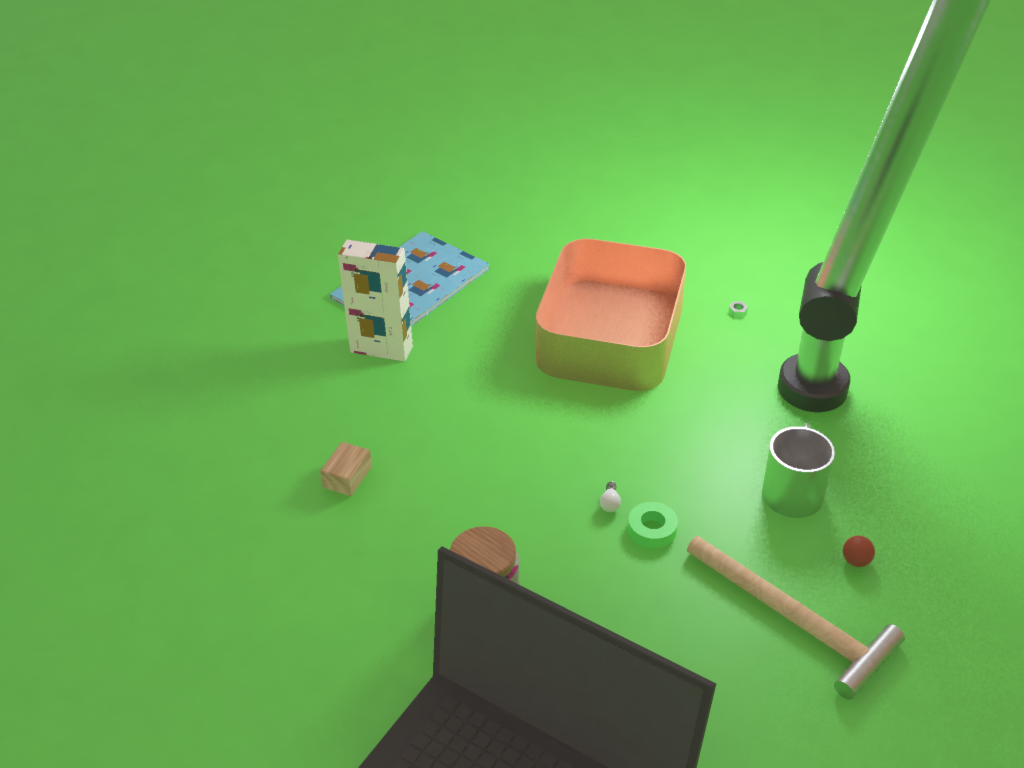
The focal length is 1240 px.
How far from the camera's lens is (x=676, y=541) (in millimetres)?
1617

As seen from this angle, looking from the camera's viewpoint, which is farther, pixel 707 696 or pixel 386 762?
pixel 386 762

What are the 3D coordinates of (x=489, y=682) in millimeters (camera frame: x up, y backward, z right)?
(-336, -1399, -25)

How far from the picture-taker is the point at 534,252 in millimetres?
2090

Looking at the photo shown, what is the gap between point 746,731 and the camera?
1407 millimetres

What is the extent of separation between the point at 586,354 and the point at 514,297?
0.780 ft

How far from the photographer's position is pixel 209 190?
224.1 centimetres

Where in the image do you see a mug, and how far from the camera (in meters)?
[794,484], 1.604 meters

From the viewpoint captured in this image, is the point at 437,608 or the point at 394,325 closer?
the point at 437,608

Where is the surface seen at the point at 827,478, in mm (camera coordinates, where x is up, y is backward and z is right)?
(-123, -1617, 410)

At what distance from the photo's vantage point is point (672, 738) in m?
1.272

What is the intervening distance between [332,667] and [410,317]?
0.648m

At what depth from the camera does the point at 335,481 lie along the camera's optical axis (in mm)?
1673

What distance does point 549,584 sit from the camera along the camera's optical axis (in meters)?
1.567

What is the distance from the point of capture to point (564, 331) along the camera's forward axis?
193.1 centimetres

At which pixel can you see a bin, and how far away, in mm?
(610, 311), 1966 mm

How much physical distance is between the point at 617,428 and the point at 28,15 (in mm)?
1815

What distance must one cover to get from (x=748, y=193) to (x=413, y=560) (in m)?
1.000

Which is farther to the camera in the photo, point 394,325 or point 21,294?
point 21,294
